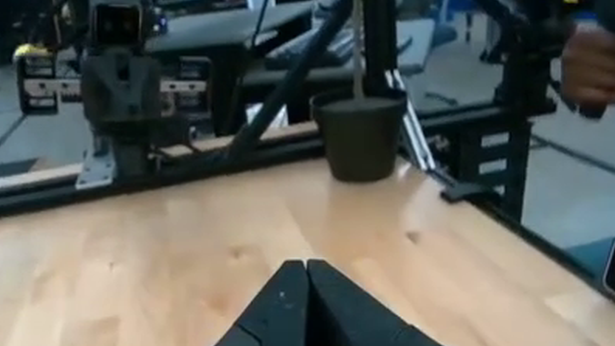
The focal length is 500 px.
**Question:** Order the surface at 285,190 and the surface at 518,45 by distance to the camera: which is closest?
**Answer:** surface at 285,190

**Question:** Calculate the distance from the surface at 470,278 to the surface at 37,199. I need it in centimeters. Roughly is fine. Just the number.
**Answer:** 55

**Question:** Which is the more faraway one, the surface at 470,278 or the surface at 37,199?
**Answer:** surface at 37,199

**Question:** How far off is the surface at 298,332 from whoever took this picture, in centimeters? Roughly is fine. Just the number.
**Answer:** 7

**Question:** Does the surface at 453,325 or the surface at 295,180 sit farther from the camera?
**Answer:** surface at 295,180

